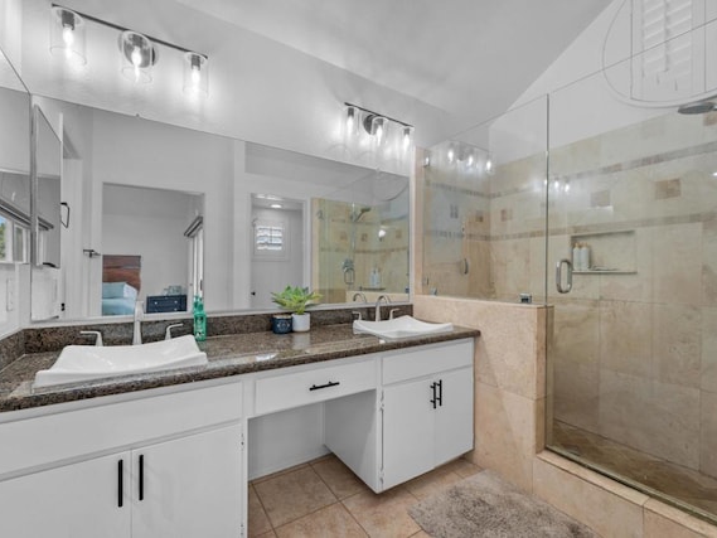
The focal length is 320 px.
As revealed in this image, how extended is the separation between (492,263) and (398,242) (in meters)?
0.74

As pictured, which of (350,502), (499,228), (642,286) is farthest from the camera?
(499,228)

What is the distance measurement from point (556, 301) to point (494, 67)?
5.94 ft

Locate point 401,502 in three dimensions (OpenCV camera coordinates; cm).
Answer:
(21, 118, 164)

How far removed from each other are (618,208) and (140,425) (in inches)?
110

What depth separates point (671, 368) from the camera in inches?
77.5

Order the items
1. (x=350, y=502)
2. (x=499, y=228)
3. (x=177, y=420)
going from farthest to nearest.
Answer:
(x=499, y=228) > (x=350, y=502) > (x=177, y=420)

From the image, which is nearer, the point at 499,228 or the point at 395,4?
the point at 395,4

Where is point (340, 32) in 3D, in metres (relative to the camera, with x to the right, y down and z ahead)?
(-0.11, -1.45, 1.97)

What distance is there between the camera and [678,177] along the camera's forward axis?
1.92 meters

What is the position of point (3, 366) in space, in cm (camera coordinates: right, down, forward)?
(-122, 33, 105)

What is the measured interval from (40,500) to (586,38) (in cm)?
380

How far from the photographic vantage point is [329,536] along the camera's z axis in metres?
1.42

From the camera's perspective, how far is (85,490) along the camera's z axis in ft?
3.05

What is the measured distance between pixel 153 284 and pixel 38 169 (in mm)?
637

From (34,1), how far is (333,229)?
1.73 meters

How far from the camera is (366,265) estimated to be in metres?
2.33

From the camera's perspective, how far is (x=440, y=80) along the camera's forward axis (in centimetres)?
248

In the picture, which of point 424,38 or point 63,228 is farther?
point 424,38

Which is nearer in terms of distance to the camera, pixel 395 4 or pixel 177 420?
pixel 177 420

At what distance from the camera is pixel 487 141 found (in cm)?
250

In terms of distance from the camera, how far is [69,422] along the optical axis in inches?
35.5

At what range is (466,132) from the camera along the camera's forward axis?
2509 mm
